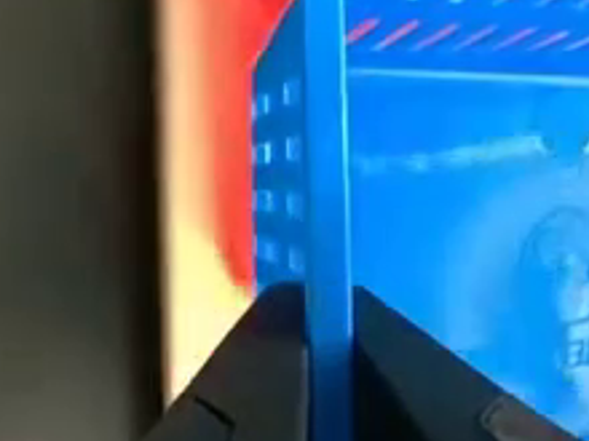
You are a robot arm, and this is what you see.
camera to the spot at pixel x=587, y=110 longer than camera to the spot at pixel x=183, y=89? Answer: No
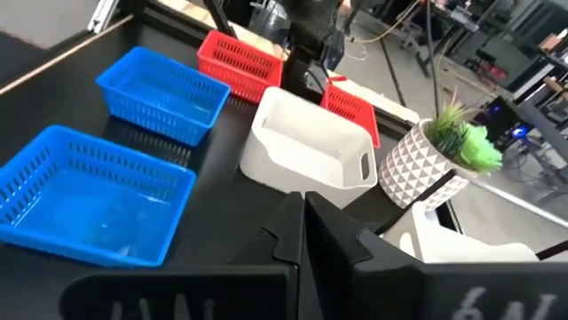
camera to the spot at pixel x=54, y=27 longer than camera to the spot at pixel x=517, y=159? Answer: No
